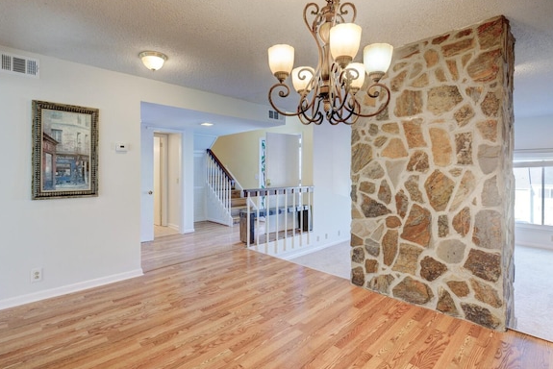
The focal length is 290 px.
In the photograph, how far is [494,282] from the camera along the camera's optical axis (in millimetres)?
2214

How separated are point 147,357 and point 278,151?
459 cm

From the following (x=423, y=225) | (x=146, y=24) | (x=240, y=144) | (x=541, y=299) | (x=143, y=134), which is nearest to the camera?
(x=146, y=24)

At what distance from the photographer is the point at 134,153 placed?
3.32m

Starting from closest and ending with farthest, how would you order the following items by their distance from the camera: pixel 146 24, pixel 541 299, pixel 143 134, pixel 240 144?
pixel 146 24 → pixel 541 299 → pixel 143 134 → pixel 240 144

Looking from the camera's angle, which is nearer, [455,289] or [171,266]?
[455,289]

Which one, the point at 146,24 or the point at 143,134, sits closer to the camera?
the point at 146,24

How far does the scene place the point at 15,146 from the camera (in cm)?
259

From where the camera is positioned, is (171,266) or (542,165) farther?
(542,165)

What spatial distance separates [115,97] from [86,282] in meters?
2.01

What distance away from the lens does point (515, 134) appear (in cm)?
578

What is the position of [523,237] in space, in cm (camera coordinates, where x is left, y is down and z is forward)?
(-501, 107, 601)

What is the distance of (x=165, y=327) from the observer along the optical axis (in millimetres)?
2277

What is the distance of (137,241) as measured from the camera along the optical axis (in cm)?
339

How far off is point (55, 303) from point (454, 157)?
3.77 meters

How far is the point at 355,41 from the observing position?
137 centimetres

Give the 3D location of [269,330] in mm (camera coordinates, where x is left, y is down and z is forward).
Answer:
(54, 1115, 2250)

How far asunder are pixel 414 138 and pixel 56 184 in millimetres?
3441

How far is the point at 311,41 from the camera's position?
2.41 metres

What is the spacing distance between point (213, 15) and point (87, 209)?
2.36 m

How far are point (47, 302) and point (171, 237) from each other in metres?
2.69

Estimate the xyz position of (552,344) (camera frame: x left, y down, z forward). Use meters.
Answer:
(-1.93, 1.12, 2.10)

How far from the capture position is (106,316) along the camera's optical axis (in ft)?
7.96
